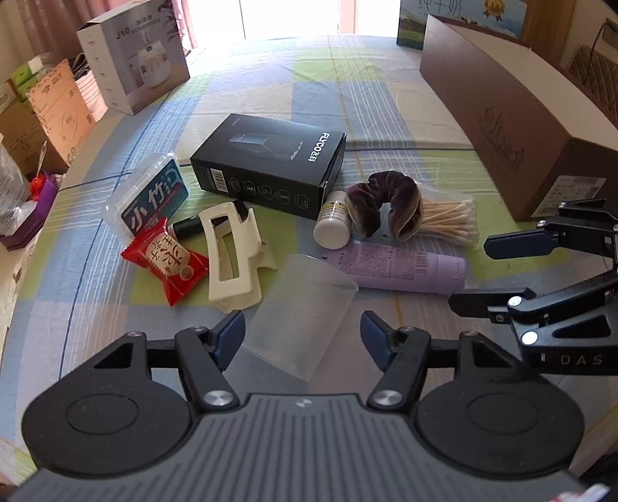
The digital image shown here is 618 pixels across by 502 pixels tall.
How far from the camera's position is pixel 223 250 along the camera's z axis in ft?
0.681

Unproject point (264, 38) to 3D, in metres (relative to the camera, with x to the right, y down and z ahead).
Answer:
(-0.092, -0.482, 0.538)

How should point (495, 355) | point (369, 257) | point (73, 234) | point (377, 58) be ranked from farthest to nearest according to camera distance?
1. point (377, 58)
2. point (73, 234)
3. point (369, 257)
4. point (495, 355)

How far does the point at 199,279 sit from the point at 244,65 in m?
0.425

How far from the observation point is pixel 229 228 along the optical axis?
0.741ft

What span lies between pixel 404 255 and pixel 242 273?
0.373ft

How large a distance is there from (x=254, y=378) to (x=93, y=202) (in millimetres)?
281

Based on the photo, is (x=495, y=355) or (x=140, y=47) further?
(x=140, y=47)

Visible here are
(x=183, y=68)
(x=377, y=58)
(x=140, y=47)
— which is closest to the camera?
(x=140, y=47)

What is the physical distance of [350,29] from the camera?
4.221 ft

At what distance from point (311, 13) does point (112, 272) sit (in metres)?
1.659

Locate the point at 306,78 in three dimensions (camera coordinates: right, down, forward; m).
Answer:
(0.004, -0.261, 0.397)

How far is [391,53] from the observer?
46.7 cm

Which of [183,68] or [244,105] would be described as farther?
[183,68]

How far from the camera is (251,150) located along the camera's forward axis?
239mm

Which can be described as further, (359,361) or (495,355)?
(359,361)

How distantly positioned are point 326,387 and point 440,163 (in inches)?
10.05

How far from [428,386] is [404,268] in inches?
3.29

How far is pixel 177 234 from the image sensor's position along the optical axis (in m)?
0.234

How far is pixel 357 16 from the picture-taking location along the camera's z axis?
1.214 m

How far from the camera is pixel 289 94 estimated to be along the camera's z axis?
1.216 ft

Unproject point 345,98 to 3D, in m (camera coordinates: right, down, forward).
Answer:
(0.057, -0.204, 0.359)

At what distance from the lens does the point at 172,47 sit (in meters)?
0.357
